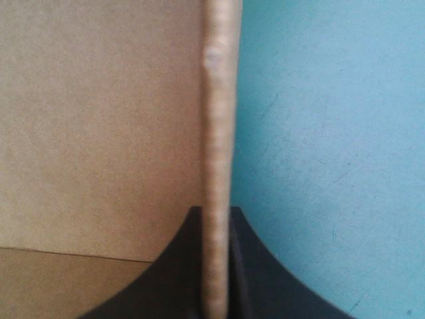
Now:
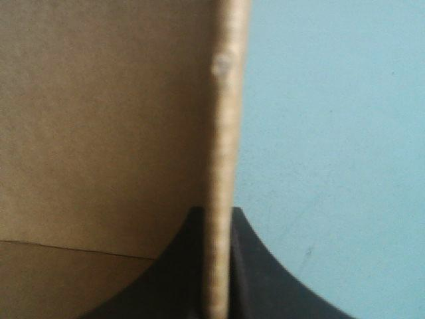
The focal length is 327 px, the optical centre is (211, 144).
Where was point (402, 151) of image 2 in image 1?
out of view
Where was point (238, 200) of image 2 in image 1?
[346, 213]
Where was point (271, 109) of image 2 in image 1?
[392, 101]
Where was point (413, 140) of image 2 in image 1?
out of view
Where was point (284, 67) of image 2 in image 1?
[410, 46]
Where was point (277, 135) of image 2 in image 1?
[400, 133]
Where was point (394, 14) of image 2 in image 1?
out of view
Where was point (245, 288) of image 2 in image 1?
on the gripper
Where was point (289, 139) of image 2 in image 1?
[418, 138]
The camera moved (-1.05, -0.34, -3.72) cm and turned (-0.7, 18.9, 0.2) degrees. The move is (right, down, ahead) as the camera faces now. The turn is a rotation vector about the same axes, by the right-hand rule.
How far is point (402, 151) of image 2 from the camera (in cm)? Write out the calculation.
Match in image 1: out of view, so can't triangulate
Estimated depth ≈ 36.0 cm
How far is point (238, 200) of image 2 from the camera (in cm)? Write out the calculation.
Match in image 1: (346, 213)
Lens distortion: small
Without the rotation = (346, 213) rotated by (0.7, -18.9, -0.2) degrees = (231, 204)
Disparity in x = 231 - 238 = -7 px, too small to triangulate
Estimated depth ≈ 32.4 cm
